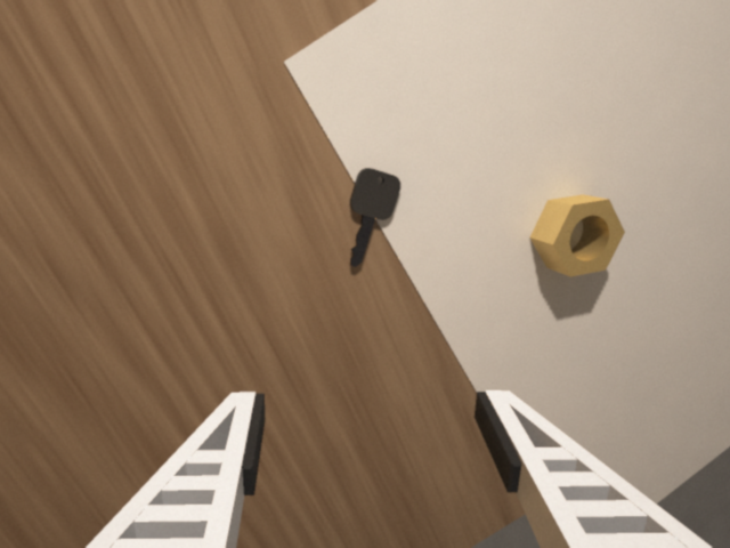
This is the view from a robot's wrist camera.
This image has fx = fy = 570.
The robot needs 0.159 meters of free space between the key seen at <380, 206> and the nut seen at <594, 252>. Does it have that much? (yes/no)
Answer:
No
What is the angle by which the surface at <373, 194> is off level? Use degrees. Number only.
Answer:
0
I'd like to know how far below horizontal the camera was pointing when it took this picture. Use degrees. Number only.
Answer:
66
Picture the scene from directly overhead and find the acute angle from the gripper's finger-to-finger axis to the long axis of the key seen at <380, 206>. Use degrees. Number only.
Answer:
73
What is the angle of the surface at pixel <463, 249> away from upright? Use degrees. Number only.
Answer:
90
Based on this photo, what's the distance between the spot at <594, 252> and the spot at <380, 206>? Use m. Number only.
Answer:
0.123
